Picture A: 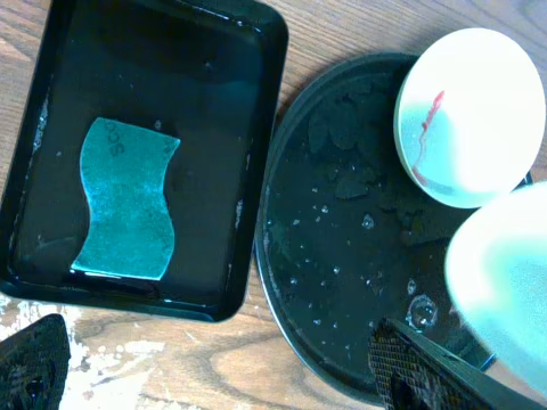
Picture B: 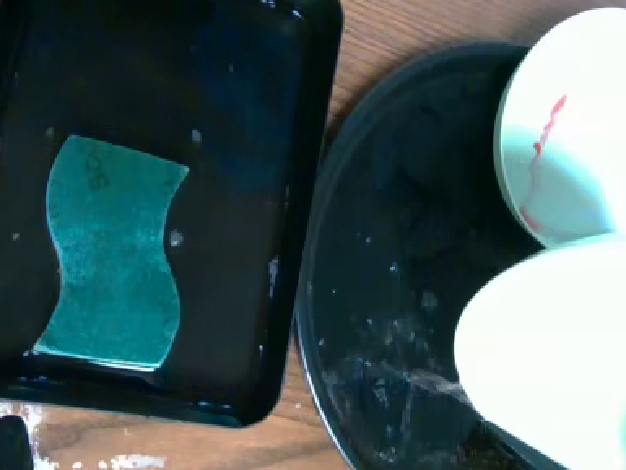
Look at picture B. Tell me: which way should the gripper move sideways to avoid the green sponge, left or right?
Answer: Right.
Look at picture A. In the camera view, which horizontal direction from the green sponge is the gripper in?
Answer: Right.
